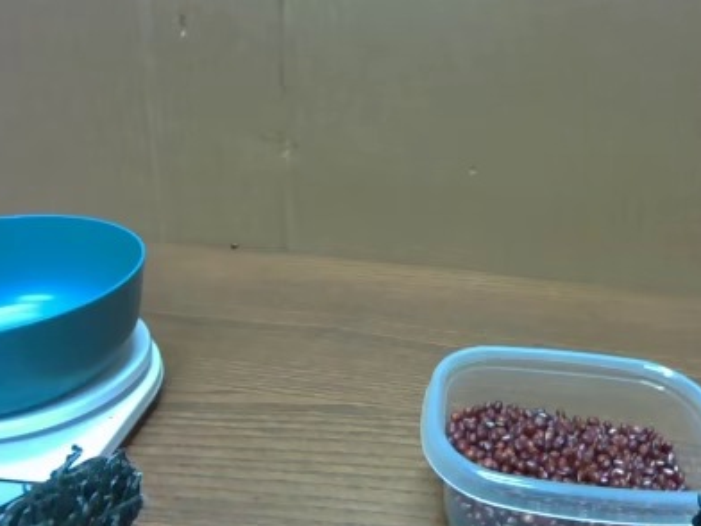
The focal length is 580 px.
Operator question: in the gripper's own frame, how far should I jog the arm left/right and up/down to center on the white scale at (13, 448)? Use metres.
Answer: left: 0.225, down: 0.144
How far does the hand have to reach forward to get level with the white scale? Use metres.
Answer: 0.172
